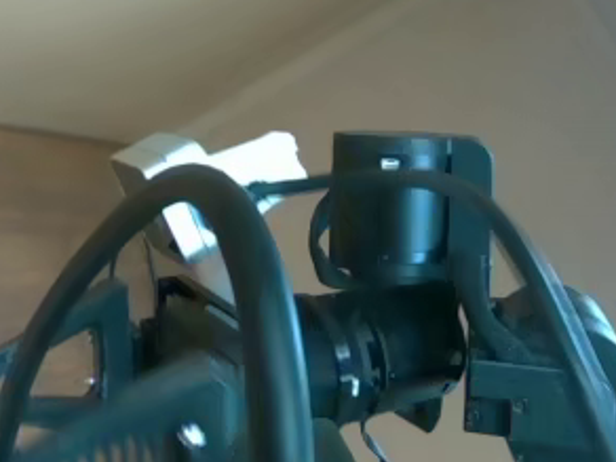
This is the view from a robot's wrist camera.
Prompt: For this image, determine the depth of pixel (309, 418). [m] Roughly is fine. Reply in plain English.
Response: The distance from the camera to pixel (309, 418) comes out to 0.07 metres.

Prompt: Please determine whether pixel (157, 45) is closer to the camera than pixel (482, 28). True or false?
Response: true

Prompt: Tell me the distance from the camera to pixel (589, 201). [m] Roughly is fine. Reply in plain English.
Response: Measured from the camera, pixel (589, 201) is 0.85 metres away.

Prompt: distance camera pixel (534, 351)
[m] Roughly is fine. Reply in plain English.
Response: Measured from the camera, pixel (534, 351) is 0.27 metres away.

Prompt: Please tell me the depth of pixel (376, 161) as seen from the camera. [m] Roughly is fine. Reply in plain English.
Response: The distance from the camera to pixel (376, 161) comes out to 0.28 metres.

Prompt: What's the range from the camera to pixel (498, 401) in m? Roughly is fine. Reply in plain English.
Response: Measured from the camera, pixel (498, 401) is 0.27 metres away.

